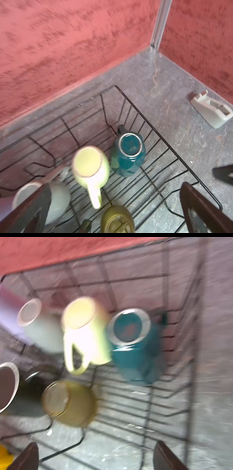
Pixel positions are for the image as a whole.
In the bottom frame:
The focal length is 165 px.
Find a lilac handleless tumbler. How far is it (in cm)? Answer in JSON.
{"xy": [1, 307], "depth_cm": 33.2}
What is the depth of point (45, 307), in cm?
29.9
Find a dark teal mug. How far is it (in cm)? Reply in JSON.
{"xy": [133, 343], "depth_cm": 18.8}
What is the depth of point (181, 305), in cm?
32.6
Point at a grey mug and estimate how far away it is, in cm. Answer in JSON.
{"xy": [39, 326], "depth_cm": 30.2}
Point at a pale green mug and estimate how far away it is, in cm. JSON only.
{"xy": [84, 330], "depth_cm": 24.0}
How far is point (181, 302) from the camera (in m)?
0.33
